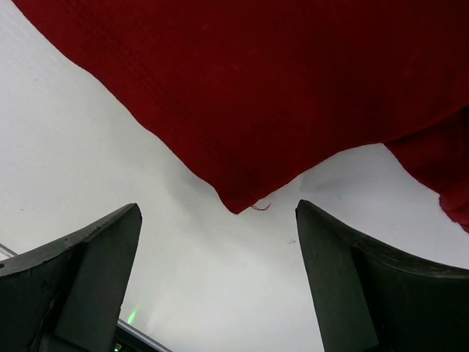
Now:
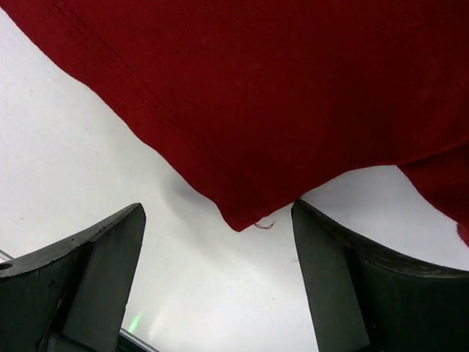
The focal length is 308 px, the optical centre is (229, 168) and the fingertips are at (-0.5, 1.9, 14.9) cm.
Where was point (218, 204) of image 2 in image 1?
[216, 187]
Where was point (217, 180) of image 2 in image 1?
[215, 163]
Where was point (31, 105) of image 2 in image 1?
[34, 94]
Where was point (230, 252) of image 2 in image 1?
[228, 235]
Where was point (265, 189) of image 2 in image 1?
[262, 170]
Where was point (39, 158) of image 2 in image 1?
[41, 147]
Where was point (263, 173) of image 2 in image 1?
[260, 155]
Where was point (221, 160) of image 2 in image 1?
[220, 143]
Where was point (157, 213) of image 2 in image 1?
[156, 199]
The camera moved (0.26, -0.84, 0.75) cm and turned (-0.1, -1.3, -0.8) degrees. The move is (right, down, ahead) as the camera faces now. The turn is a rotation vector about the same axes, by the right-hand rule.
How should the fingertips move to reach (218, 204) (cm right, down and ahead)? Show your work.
Same point in image 1: (216, 187)
Lens distortion: small, but the point shifts too little to triangulate reliably
Estimated depth: about 15.6 cm
Right of the camera = (x - centre x) * depth / focal length = (218 - 229) * 15.6 / 308 = -0.6 cm
Down from the camera = (y - centre y) * depth / focal length = (204 - 168) * 15.6 / 308 = 1.8 cm
From the fingertips = (right, down, depth) - fingertips = (-0.6, 1.8, 15.6) - (-0.5, 1.9, 14.9) = (-0.1, -0.1, 0.7) cm
Between the fingers? maybe
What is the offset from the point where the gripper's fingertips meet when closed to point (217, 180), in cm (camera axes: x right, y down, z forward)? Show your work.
Same point in image 1: (215, 163)
Lens distortion: small
Without the rotation = (215, 163) rotated by (0.1, 1.3, 0.8) degrees = (222, 162)
Disparity in y = 162 - 180 = -18 px
Pixels from centre = 162 - 168 = -6 px
Depth = (focal length * move down - pixels from centre * move ahead) / disparity = (308 * (-0.84) - (-6) * 0.75) / (-18) = (-258.72 - (-4.5)) / (-18) = -254.22 / (-18) = 14.1 cm
Right of the camera = (x - centre x) * depth / focal length = (217 - 229) * 14.1 / 308 = -0.5 cm
Down from the camera = (y - centre y) * depth / focal length = (180 - 168) * 14.1 / 308 = 0.5 cm
From the fingertips = (right, down, depth) - fingertips = (-0.5, 0.5, 14.1) - (-0.5, 1.9, 14.9) = (0.0, -1.4, -0.8) cm
Between the fingers? maybe
